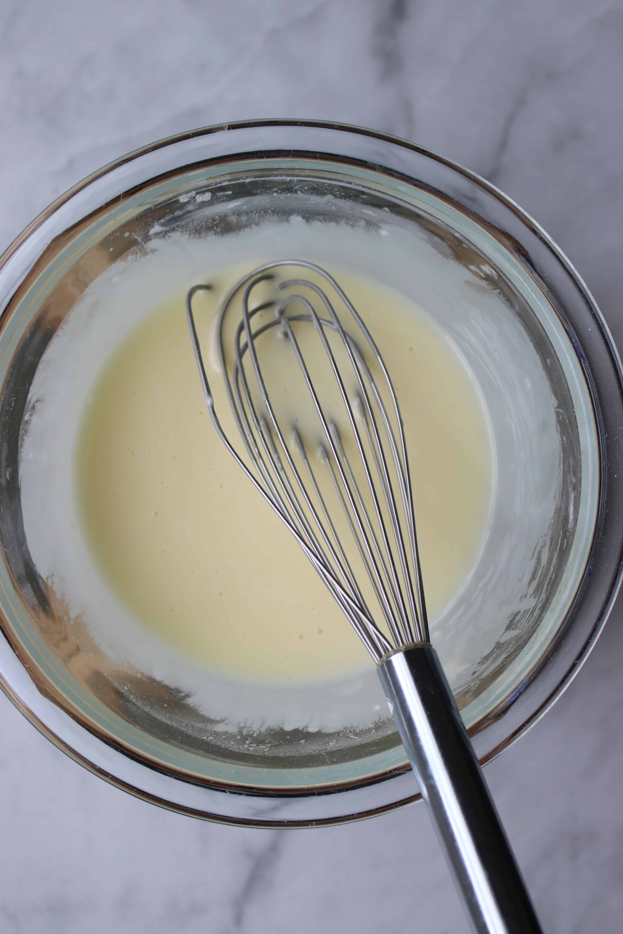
(1) From the camera, how far is the whisk loop seen at (363, 430)?
a. 64.5 cm b. 30.6 cm c. 6.9 cm d. 14.5 cm
Solution: b
(2) Compute the norm of the vector from the pale yellow batter seen at (227, 525) to the whisk loop seen at (363, 430).
a. 6.0 cm b. 9.3 cm
Solution: a
(3) From the creamy custard mixture seen at (199, 507), how far is the point at (525, 135)?
a. 6.0 cm b. 10.3 cm c. 17.6 cm d. 30.2 cm
Solution: c
